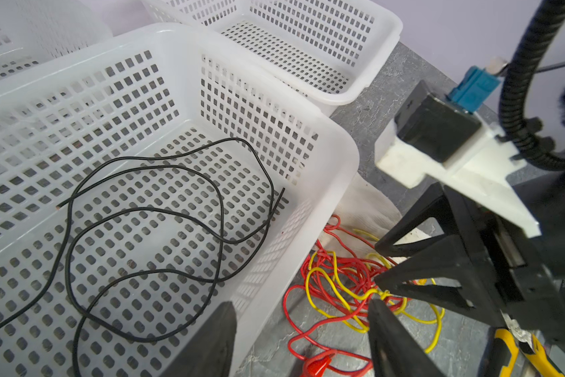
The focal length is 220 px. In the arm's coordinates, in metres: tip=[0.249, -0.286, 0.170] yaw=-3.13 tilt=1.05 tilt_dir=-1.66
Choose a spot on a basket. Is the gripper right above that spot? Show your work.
Basket: pixel (157, 92)
Where the gripper would land: (269, 332)
Error right in the image ≈ -0.153 m
Error up in the image ≈ 0.231 m
Image right, in the arm's axes = (cos(yaw), sin(yaw)) = (cos(-3.13), sin(-3.13)) = (-1.000, -0.012)
Image up, in the arm's axes = (-sin(yaw), cos(yaw)) = (0.012, -1.000)
Move = error right × image right + error up × image up = -0.153 × (-1.000, -0.012) + 0.231 × (0.012, -1.000) = (0.156, -0.229) m
Target = tip + move = (0.249, -0.286) + (0.156, -0.229) = (0.405, -0.515) m
Length of the move = √(0.156² + (-0.229)²) = 0.277 m
Lined up (within 0.02 m)? 0.277 ≥ 0.02, so no
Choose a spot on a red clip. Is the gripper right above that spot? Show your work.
Red clip: pixel (316, 366)
Where the gripper would land: (269, 332)
Error right in the image ≈ 0.046 m
Error up in the image ≈ -0.027 m
Image right, in the arm's axes = (cos(yaw), sin(yaw)) = (cos(-3.13), sin(-3.13)) = (-1.000, -0.012)
Image up, in the arm's axes = (-sin(yaw), cos(yaw)) = (0.012, -1.000)
Move = error right × image right + error up × image up = 0.046 × (-1.000, -0.012) + (-0.027) × (0.012, -1.000) = (-0.046, 0.026) m
Target = tip + move = (0.249, -0.286) + (-0.046, 0.026) = (0.203, -0.260) m
Length of the move = √((-0.046)² + 0.026²) = 0.053 m
Lined up (within 0.02 m)? 0.053 ≥ 0.02, so no
